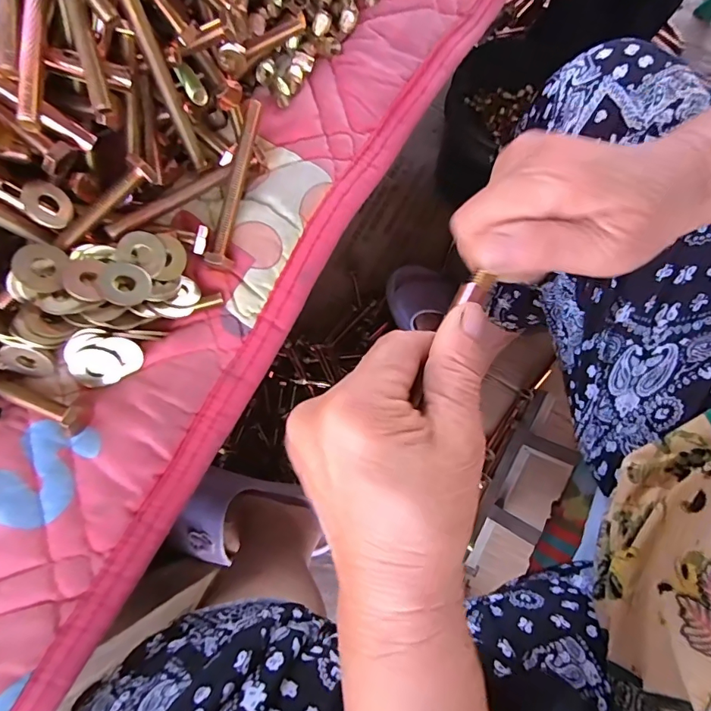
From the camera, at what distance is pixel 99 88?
0.706 feet

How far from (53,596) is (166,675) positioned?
0.228 ft

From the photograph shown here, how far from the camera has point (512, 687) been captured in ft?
0.806

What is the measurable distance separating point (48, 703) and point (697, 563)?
32.9 cm

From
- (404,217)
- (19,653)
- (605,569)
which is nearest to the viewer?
(19,653)

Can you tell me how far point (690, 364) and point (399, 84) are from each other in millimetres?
279

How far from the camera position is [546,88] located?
371mm

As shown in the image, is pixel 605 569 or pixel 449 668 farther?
pixel 605 569

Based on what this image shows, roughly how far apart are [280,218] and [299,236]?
0.015 m

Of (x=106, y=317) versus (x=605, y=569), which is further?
(x=605, y=569)

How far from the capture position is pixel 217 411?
26.2cm

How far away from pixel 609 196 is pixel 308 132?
198 millimetres

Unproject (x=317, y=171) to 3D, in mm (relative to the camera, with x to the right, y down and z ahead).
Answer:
(-24, -115, 284)

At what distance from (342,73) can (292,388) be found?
43.9 cm

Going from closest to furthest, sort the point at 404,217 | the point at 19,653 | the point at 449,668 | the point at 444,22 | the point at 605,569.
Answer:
the point at 449,668 < the point at 19,653 < the point at 605,569 < the point at 444,22 < the point at 404,217

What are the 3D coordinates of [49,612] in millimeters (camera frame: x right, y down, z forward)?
(-152, 128, 225)

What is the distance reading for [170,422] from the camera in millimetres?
249

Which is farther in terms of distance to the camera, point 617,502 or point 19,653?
point 617,502

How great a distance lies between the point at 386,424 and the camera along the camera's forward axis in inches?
5.94

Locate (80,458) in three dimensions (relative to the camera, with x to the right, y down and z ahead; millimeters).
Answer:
(-145, 55, 239)

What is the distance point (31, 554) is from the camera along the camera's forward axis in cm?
22.4

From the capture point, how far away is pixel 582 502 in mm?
405

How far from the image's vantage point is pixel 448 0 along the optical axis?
1.069 ft
